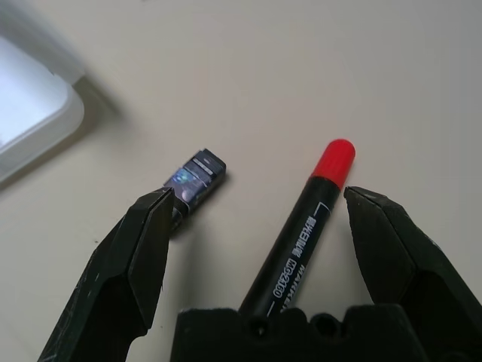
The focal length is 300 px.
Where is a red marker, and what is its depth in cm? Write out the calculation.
Position in the image: (306, 231)
Edge pixels: (285, 222), (318, 240)
Size in pixels = √((318 - 285)² + (240 - 222)²) = 38 px
Physical size ≈ 1.7 cm
Depth = focal length · physical size / size in pixels = 300 · 1.7 / 38 = 13.4 cm
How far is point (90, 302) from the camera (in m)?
0.07
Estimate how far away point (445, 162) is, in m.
0.17
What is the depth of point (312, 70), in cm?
19.2
